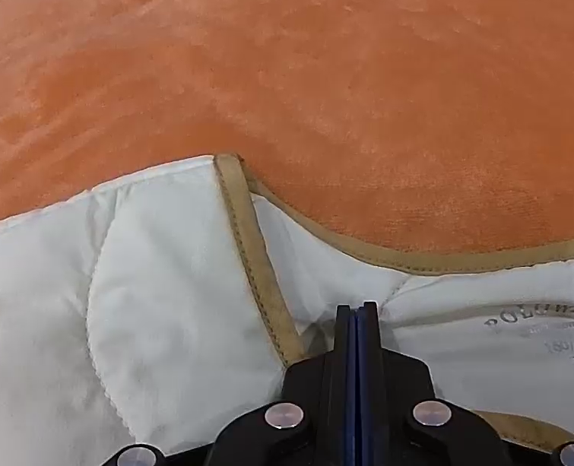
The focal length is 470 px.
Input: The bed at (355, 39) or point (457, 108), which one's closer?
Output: Between point (457, 108) and the bed at (355, 39), the one that comes first in depth is point (457, 108).
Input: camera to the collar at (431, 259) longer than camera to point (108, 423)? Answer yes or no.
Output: yes
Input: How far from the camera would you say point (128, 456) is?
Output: In this image, the depth of point (128, 456) is roughly 7.0 centimetres.
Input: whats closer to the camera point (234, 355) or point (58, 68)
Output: Between point (58, 68) and point (234, 355), the nearer to the camera turns out to be point (234, 355).
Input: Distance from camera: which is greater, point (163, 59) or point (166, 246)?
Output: Of the pair point (163, 59) and point (166, 246), the one farther out is point (163, 59).
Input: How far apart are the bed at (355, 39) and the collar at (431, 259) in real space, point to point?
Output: Going straight from the bed at (355, 39) to the collar at (431, 259) covers 10.5 centimetres.
